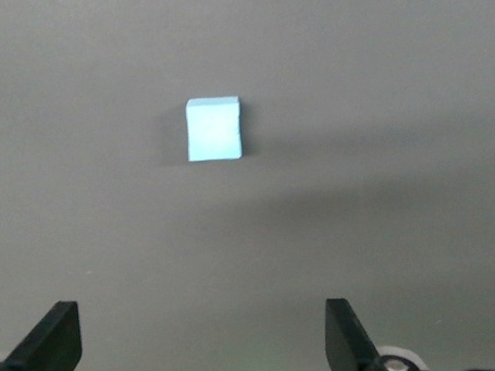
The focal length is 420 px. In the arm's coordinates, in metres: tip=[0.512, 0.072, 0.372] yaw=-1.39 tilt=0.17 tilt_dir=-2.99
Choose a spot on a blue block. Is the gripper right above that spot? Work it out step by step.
Blue block: pixel (213, 130)
Where the gripper would land: (222, 150)
Error right in the picture: about -0.009 m
Error up in the picture: about 0.024 m
Picture right, in the arm's axes = (cos(yaw), sin(yaw)) = (cos(-1.39), sin(-1.39)) = (0.180, -0.984)
Picture up, in the arm's axes = (-sin(yaw), cos(yaw)) = (0.984, 0.180)
Move = error right * picture right + error up * picture up = -0.009 * (0.180, -0.984) + 0.024 * (0.984, 0.180) = (0.022, 0.013) m
New position = tip + move = (0.512, 0.072) + (0.022, 0.013) = (0.534, 0.085) m
Length of the move = sqrt(0.022^2 + 0.013^2) = 0.026 m
Lined up (within 0.02 m)? 0.026 >= 0.02, so no
